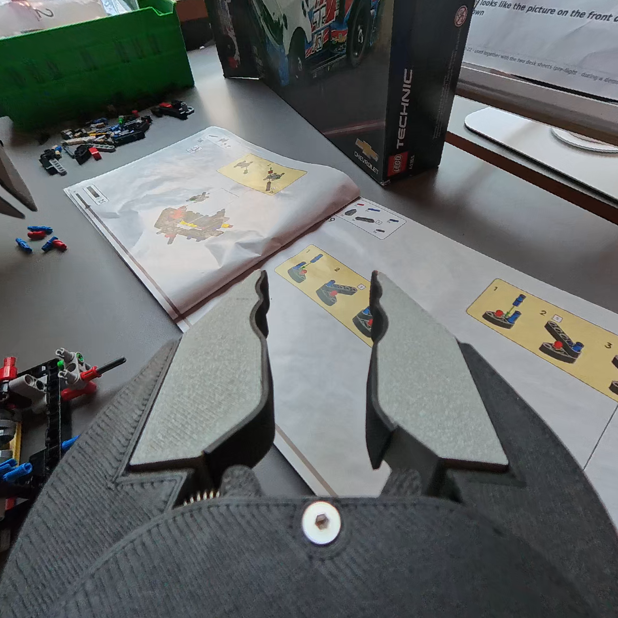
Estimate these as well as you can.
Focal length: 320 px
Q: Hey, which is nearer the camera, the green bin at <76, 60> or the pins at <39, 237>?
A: pins
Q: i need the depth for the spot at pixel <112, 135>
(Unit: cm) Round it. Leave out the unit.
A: 43
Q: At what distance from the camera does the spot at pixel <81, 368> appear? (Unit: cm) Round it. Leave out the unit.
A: 20
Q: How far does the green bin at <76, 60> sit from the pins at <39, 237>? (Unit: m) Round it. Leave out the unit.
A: 0.32
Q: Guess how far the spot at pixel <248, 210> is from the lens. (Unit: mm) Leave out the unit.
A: 284
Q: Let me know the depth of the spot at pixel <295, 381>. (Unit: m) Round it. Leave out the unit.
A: 0.19
